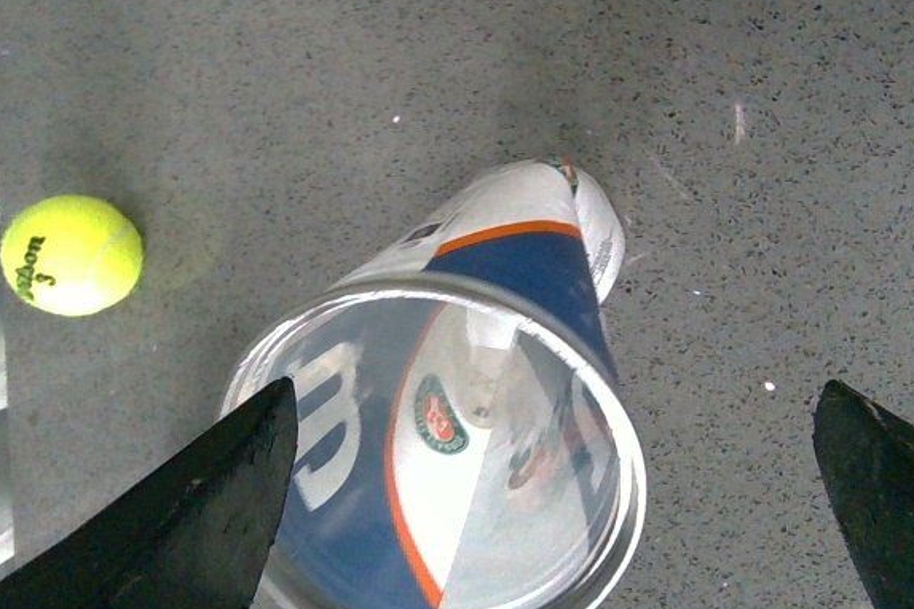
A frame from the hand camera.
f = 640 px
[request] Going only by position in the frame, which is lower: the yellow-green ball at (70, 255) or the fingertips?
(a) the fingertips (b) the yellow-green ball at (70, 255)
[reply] (a)
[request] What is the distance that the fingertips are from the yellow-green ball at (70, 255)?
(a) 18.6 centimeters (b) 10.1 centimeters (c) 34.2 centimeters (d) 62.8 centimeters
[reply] (c)
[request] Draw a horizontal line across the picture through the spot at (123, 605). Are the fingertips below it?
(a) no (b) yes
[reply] (a)
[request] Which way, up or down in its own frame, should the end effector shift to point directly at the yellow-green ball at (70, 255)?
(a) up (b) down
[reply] (b)
